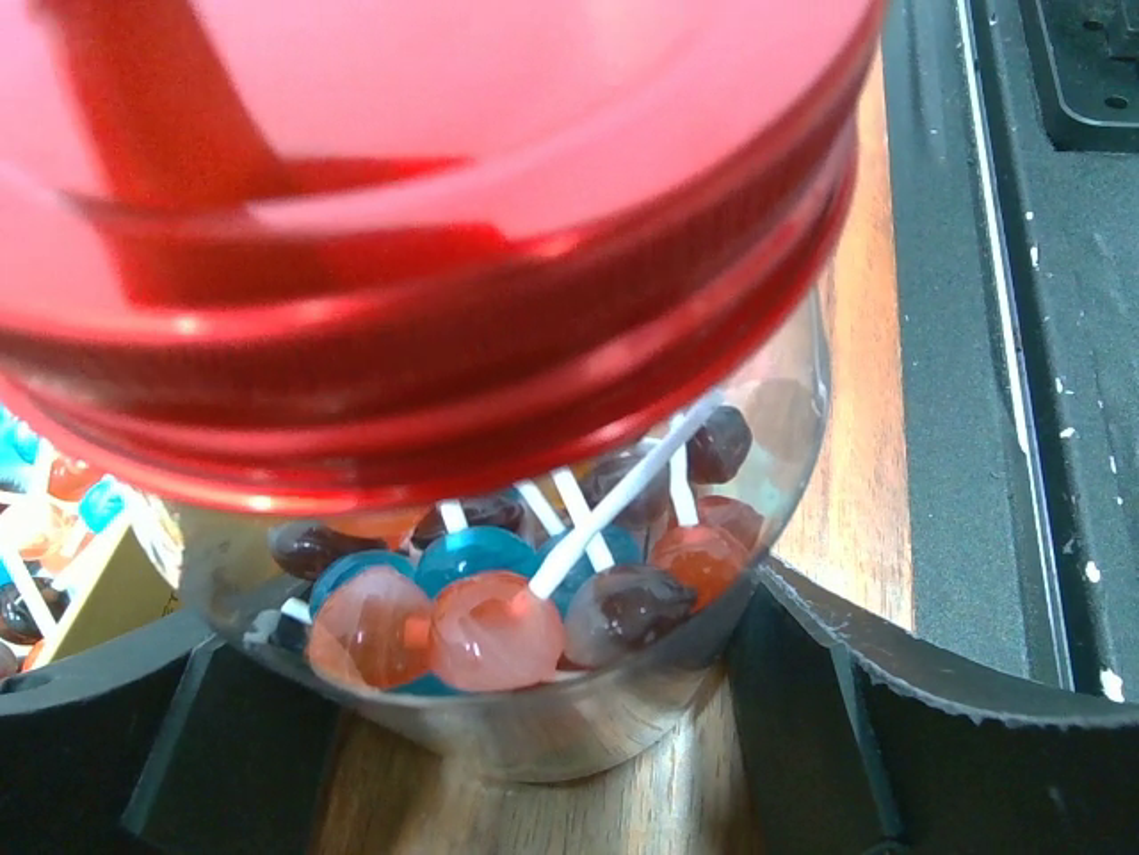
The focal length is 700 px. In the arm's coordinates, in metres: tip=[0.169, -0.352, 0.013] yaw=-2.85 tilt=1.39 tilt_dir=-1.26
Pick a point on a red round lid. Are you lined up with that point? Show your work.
Red round lid: pixel (428, 214)
Going straight down, the gripper lands at: (549, 563)
Error right in the image: about 0.012 m (measured parallel to the ground, though from here the point appears left of the landing spot)
Error up in the image: about -0.023 m (measured parallel to the ground, though from here the point appears above the landing spot)
Image right, in the arm's axes = (cos(yaw), sin(yaw)) = (cos(-2.85), sin(-2.85)) = (-0.958, -0.287)
Image up, in the arm's axes = (-sin(yaw), cos(yaw)) = (0.287, -0.958)
Move = error right * image right + error up * image up = 0.012 * (-0.958, -0.287) + (-0.023) * (0.287, -0.958) = (-0.018, 0.019) m
New position = tip + move = (0.169, -0.352) + (-0.018, 0.019) = (0.151, -0.333) m
Distance to move = sqrt((-0.018)^2 + 0.019^2) = 0.026 m
Lined up (within 0.02 m)? 0.026 >= 0.02, so no
